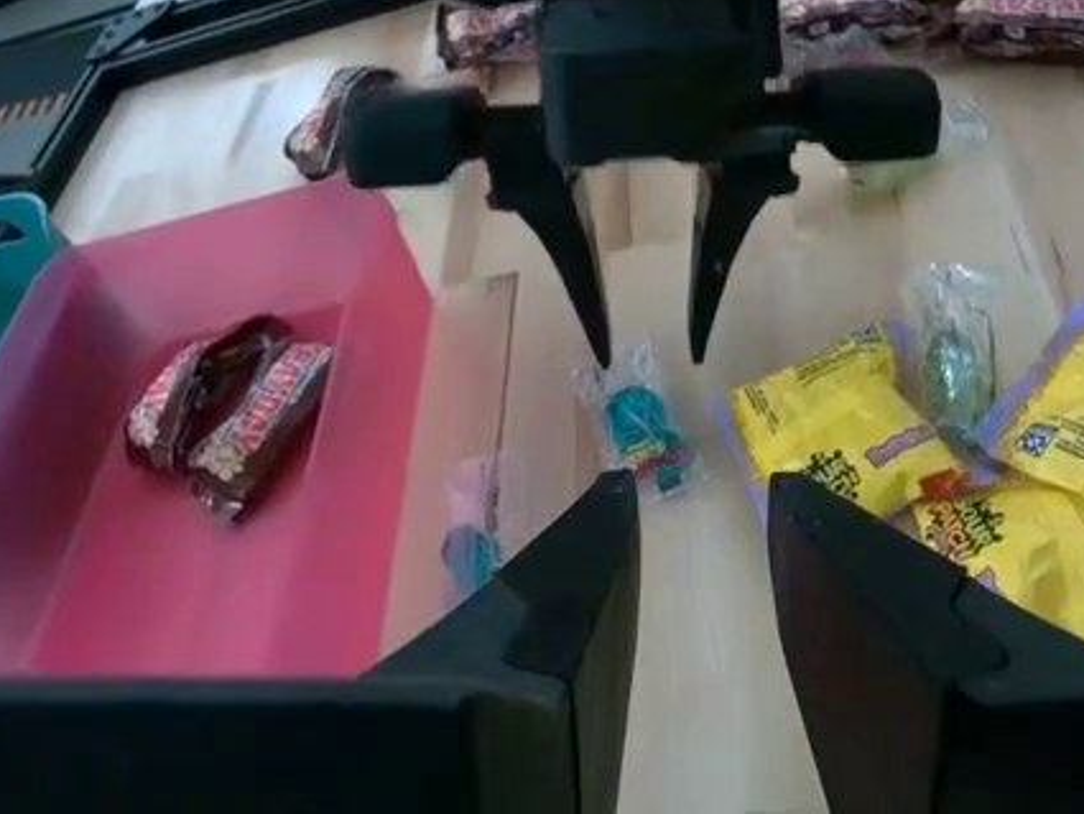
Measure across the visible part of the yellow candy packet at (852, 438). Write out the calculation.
Real span: about 6.1 cm
Opposite edges: (751, 485), (913, 410)
Apparent span = sqrt((913 - 751)^2 + (485 - 410)^2) = 179 px
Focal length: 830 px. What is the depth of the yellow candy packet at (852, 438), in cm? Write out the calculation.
Distance from the camera = focal length * real span / apparent span = 830 * 6.1 / 179 = 28.3 cm
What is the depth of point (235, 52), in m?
0.618
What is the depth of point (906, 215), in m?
0.350
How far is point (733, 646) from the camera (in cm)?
26.9
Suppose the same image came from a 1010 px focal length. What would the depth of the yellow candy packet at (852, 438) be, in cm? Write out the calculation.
Distance from the camera = focal length * real span / apparent span = 1010 * 6.1 / 179 = 34.4 cm
